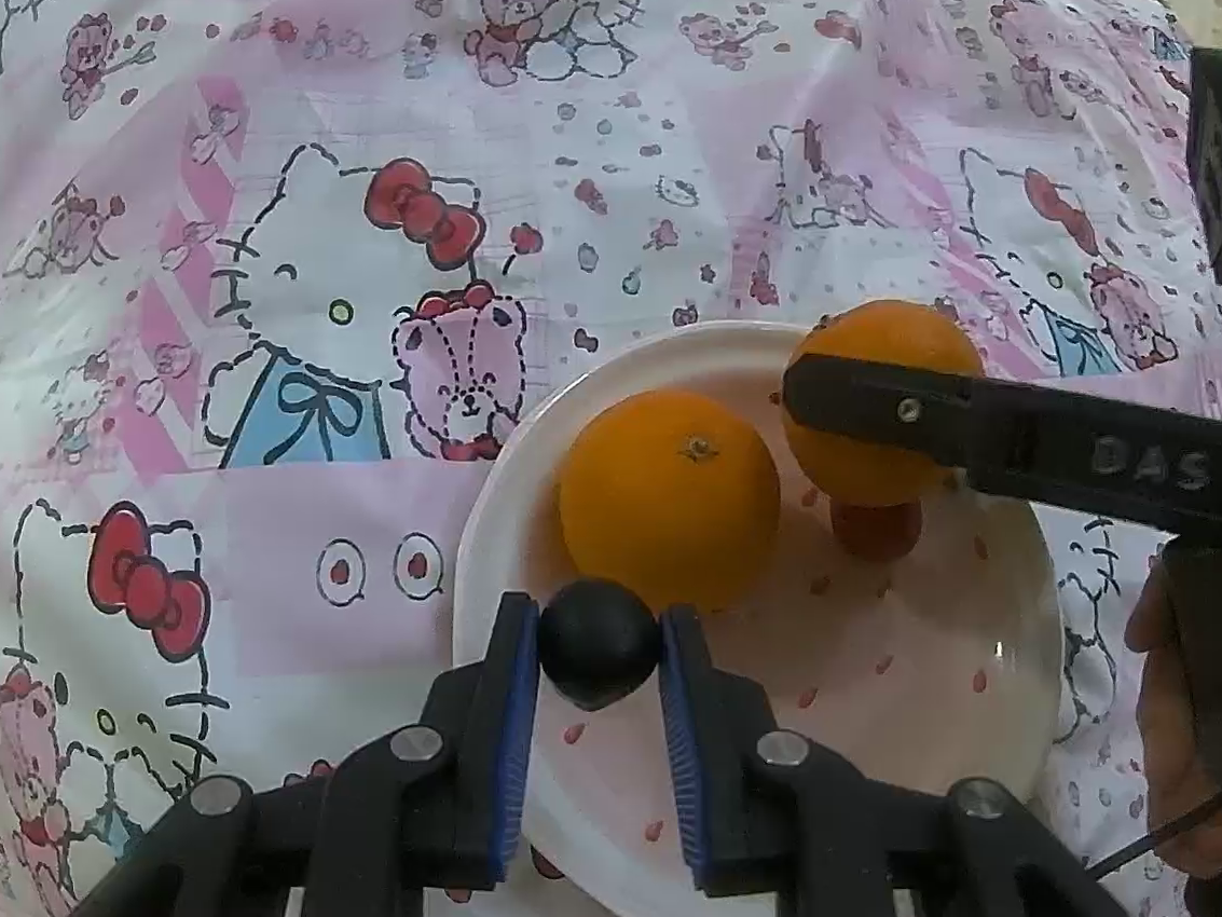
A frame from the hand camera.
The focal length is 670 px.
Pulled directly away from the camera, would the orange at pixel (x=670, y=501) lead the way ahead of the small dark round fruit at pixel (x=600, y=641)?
yes
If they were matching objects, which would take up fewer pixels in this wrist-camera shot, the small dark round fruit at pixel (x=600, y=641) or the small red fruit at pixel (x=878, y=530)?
the small red fruit
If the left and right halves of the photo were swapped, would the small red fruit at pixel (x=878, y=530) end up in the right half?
no
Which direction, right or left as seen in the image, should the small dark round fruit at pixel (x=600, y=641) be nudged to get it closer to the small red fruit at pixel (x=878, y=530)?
right
